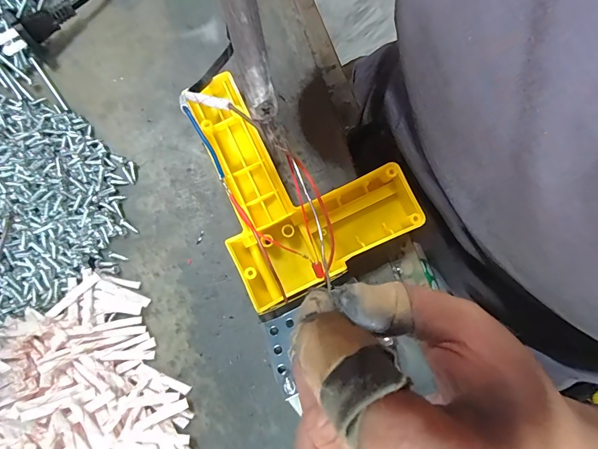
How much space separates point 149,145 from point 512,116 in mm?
234

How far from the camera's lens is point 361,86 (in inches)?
17.07

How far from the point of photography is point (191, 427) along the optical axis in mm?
224

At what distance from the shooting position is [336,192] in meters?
0.233

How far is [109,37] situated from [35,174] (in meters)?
0.130

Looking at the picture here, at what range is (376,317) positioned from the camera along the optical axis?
0.419 feet

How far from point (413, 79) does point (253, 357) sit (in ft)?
0.673

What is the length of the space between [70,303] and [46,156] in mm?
103

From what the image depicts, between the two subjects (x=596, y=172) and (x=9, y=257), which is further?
(x=9, y=257)

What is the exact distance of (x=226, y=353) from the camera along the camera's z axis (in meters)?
0.234

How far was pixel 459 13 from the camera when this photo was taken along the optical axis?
19.2 centimetres

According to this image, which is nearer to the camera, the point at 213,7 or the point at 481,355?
the point at 481,355

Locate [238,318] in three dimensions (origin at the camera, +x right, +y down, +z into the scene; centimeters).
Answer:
(-4.0, 6.1, 23.8)

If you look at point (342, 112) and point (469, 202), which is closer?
point (469, 202)

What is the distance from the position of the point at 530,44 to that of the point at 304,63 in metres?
0.156

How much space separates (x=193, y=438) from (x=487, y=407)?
19.2cm

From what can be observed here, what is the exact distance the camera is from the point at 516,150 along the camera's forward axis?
18.4 cm

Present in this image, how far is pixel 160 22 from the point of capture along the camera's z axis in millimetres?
295

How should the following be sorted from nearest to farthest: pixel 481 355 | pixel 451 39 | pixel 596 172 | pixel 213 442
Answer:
pixel 481 355
pixel 596 172
pixel 451 39
pixel 213 442

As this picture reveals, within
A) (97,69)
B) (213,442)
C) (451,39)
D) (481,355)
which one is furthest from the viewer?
(97,69)

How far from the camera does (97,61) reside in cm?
28.8

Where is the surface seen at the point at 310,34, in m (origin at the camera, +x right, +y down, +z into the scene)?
(0.009, -0.147, 0.282)

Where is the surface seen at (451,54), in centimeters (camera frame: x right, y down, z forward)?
(8.4, -9.4, 20.1)
